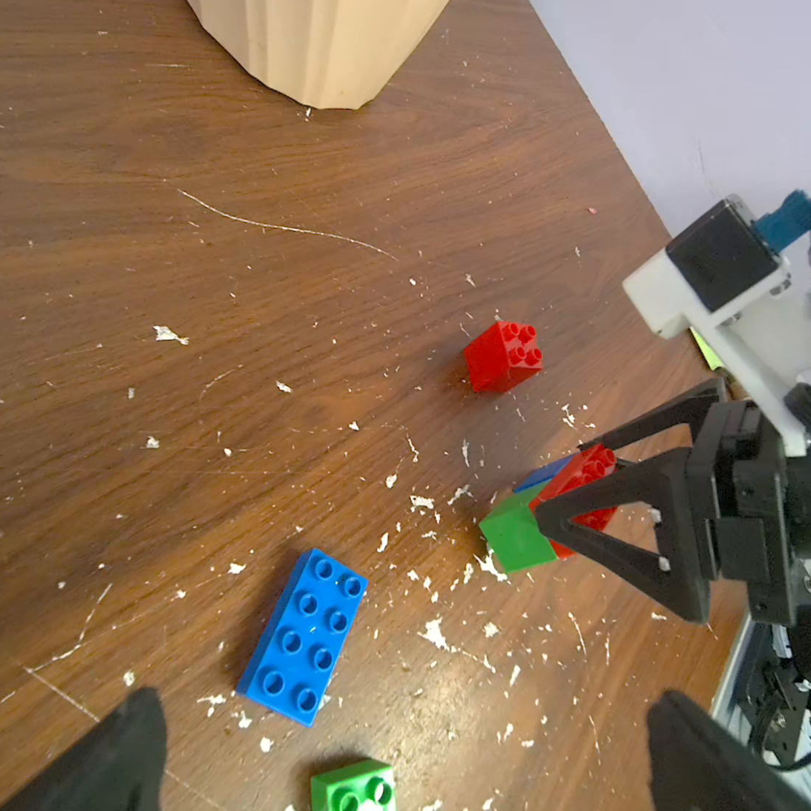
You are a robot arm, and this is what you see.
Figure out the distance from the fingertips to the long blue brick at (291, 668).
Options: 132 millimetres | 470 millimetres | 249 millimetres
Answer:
132 millimetres
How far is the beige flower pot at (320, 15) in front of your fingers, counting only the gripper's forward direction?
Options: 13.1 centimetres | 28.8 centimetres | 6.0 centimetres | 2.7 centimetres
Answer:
28.8 centimetres
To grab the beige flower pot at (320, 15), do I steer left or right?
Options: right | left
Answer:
left
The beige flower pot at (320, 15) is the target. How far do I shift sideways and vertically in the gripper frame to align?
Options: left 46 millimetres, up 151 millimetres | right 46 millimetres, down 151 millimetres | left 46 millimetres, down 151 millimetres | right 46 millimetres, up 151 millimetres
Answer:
left 46 millimetres, up 151 millimetres
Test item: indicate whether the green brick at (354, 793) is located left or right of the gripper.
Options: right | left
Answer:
left
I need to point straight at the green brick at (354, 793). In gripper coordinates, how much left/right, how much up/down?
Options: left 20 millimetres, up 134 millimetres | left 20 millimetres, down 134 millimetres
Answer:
left 20 millimetres, down 134 millimetres
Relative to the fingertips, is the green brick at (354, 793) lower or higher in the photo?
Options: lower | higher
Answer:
lower
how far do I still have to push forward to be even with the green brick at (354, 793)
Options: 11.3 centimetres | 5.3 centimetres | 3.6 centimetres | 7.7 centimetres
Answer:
5.3 centimetres
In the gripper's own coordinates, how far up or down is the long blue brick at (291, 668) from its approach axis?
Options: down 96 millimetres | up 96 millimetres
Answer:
down 96 millimetres
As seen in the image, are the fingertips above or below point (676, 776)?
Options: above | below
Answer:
above
